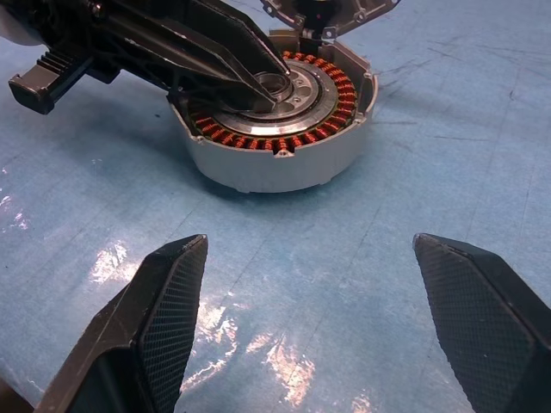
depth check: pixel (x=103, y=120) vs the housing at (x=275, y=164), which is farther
pixel (x=103, y=120)
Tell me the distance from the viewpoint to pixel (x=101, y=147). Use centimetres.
18.0
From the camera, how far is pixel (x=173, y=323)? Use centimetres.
7.4
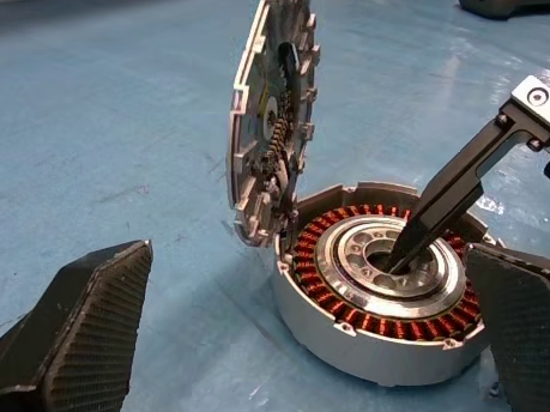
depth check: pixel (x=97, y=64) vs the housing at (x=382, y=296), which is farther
pixel (x=97, y=64)
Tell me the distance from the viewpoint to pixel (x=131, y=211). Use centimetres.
25.0
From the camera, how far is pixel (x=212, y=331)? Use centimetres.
18.9
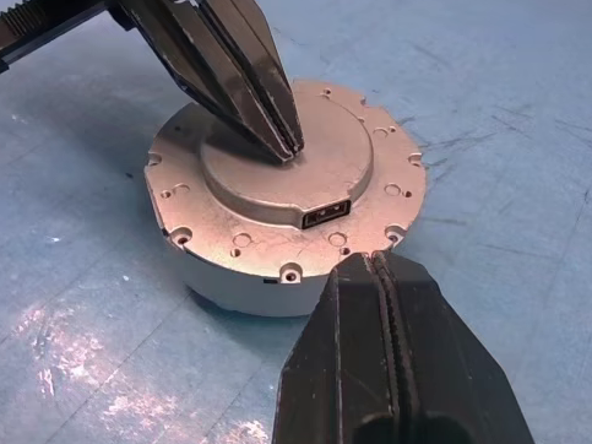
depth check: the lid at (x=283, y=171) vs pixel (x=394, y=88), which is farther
pixel (x=394, y=88)
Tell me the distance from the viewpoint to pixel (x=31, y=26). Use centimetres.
16.7
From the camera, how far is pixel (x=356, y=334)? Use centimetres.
7.0
